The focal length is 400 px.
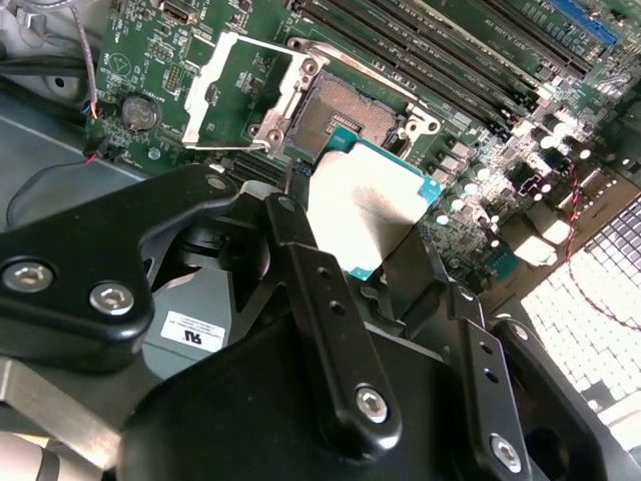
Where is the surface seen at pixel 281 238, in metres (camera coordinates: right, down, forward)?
(-0.009, 0.000, 0.097)

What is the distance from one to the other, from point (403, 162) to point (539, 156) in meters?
0.156

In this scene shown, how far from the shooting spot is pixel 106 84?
0.234 m

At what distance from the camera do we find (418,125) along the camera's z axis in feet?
0.781

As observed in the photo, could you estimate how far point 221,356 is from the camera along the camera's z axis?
0.067 meters

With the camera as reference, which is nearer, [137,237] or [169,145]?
[137,237]

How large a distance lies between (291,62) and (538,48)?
0.133 metres

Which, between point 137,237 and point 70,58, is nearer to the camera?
point 137,237

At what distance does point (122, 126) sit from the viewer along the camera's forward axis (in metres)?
0.248

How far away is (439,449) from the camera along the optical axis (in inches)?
2.75

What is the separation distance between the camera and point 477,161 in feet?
0.838

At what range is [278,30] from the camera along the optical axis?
0.704ft

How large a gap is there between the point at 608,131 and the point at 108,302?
11.35 inches

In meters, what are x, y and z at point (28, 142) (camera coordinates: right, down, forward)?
(-0.176, -0.058, 0.236)

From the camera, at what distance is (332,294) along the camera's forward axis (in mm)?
83

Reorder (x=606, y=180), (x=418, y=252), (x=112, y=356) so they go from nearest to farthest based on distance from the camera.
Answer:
(x=112, y=356) → (x=418, y=252) → (x=606, y=180)

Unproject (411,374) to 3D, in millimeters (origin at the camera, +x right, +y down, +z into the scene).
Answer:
(19, 29, 84)

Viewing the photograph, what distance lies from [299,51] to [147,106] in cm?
9.7

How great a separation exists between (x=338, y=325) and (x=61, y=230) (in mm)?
53

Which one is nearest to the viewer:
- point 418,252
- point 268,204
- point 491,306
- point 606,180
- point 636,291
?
point 268,204

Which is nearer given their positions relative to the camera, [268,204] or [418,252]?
[268,204]

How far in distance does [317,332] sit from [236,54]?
0.650ft

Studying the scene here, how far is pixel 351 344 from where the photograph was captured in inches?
2.85
